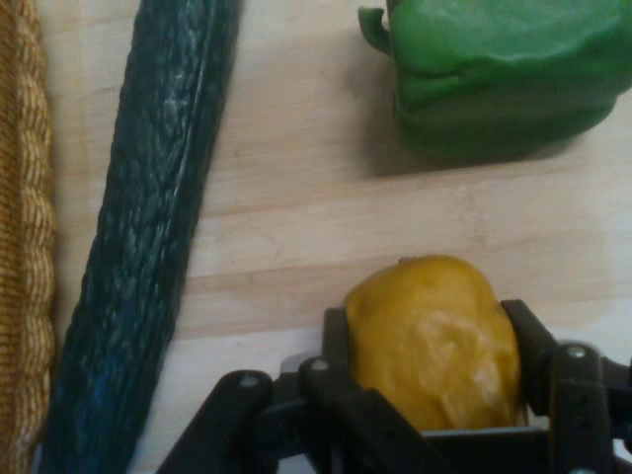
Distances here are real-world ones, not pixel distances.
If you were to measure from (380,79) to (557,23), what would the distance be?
75 millimetres

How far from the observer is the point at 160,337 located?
7.76 inches

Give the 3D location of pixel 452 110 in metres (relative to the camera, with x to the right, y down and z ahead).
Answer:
(0.037, -0.035, 0.165)

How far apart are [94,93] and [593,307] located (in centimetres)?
19.5

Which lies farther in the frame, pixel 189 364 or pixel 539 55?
pixel 189 364

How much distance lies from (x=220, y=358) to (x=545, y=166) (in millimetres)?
128

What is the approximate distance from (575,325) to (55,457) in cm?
16.9

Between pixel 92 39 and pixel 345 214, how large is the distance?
0.405ft

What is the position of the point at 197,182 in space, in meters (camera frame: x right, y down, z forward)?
(-0.040, -0.018, 0.200)

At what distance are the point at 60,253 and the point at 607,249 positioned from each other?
0.191m

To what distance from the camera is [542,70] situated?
148 millimetres

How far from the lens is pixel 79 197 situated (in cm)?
22.7

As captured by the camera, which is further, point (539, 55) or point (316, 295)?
point (316, 295)

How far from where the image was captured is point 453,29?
0.150 m

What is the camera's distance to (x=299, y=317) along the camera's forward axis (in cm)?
20.6

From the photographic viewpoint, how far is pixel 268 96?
21.8 centimetres

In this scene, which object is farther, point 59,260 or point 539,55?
point 59,260

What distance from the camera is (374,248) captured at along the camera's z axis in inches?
8.05

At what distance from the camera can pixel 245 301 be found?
0.210m

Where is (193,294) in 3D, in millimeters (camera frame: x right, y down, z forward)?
(-44, 21, 213)

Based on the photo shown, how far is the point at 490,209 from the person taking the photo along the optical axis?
20.0cm
